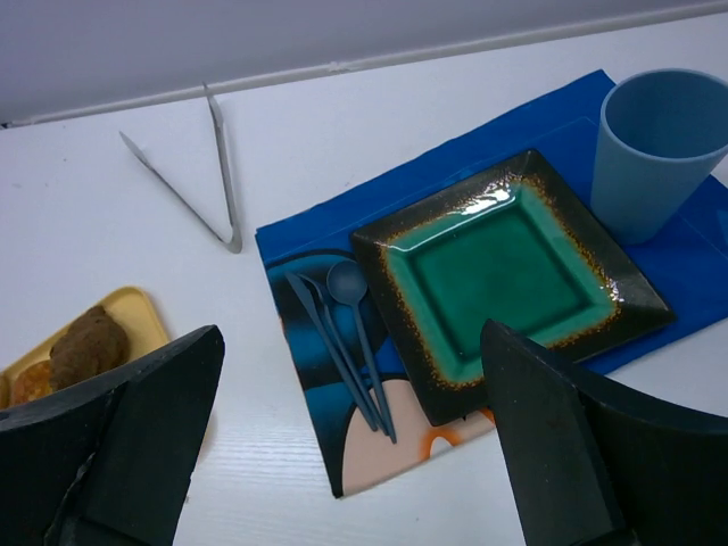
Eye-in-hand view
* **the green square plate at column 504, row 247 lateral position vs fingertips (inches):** 5.2 right
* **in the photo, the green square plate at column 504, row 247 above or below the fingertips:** above
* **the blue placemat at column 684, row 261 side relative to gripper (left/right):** right
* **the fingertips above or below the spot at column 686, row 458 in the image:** above
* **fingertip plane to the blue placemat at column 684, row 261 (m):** 0.167
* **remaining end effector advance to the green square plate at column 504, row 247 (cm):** 19.9
